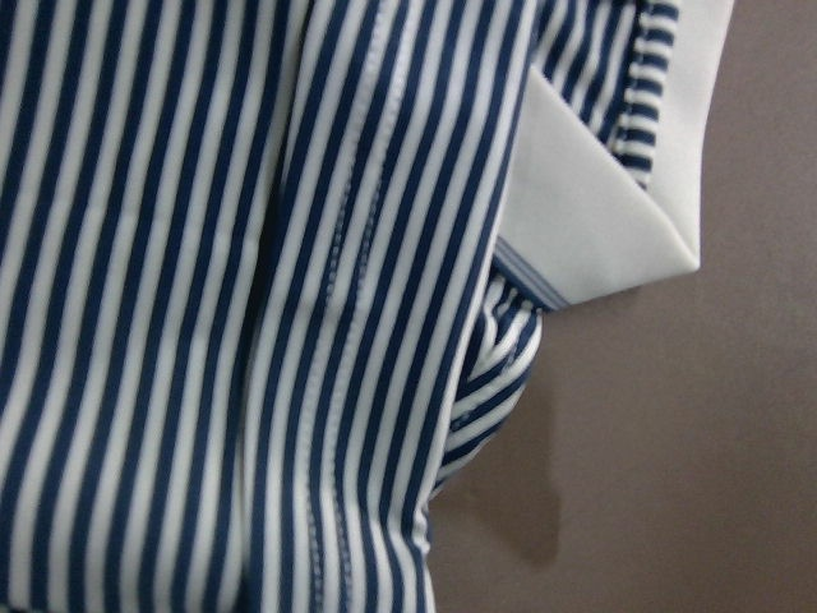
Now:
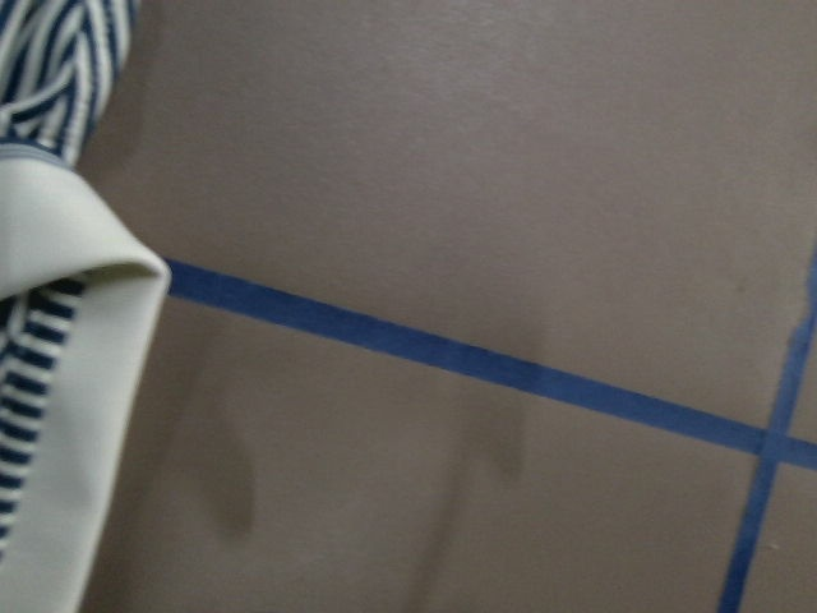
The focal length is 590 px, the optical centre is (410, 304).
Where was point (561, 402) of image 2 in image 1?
out of view
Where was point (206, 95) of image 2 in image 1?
out of view
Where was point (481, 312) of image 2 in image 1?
out of view
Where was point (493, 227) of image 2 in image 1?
out of view
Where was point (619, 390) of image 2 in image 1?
out of view
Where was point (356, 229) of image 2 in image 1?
out of view
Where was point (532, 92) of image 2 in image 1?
out of view
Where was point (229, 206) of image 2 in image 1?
out of view
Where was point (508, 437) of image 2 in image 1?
out of view
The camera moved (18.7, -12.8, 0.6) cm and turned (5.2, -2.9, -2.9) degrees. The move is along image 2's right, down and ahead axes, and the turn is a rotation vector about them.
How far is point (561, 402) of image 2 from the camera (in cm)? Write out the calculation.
Match in image 1: out of view, so can't triangulate
Depth by eye ≈ 20.2 cm
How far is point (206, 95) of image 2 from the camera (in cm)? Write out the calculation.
Match in image 1: out of view, so can't triangulate
Depth by eye ≈ 16.9 cm
